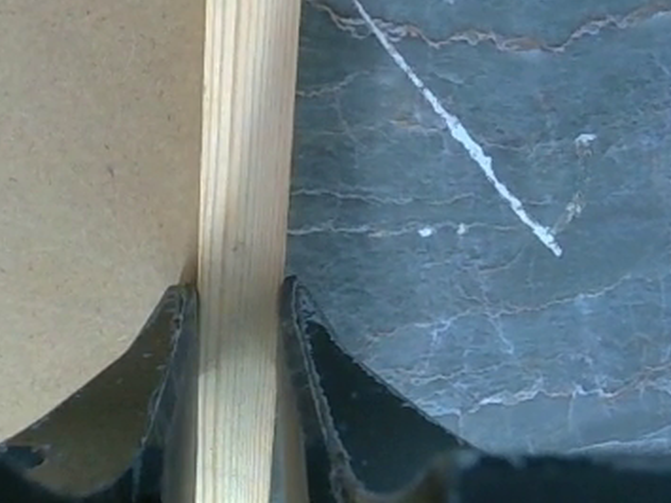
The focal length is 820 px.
(1) please estimate depth for the spot at (67, 294)
Solution: Roughly 161 millimeters
(2) I want to know how far the spot at (180, 97) is from the camera.
Solution: Roughly 149 millimeters
(3) How far does the camera sit from the spot at (2, 424)?
Solution: Roughly 169 millimeters
(4) Along the viewing direction, how far away is the spot at (447, 157)?
Solution: Roughly 161 millimeters
(5) If I'm looking through this camera, how far away is the spot at (222, 411)?
Solution: Roughly 157 millimeters
(6) What's the distance from my viewpoint to the spot at (97, 237)?
Solution: Roughly 157 millimeters
(7) Estimate, in the real 3D scene, the distance from the spot at (564, 263) to the spot at (97, 237).
Solution: Roughly 94 millimeters
(8) How far away does the spot at (564, 263) sit from the point where this was shot?
Solution: Roughly 172 millimeters
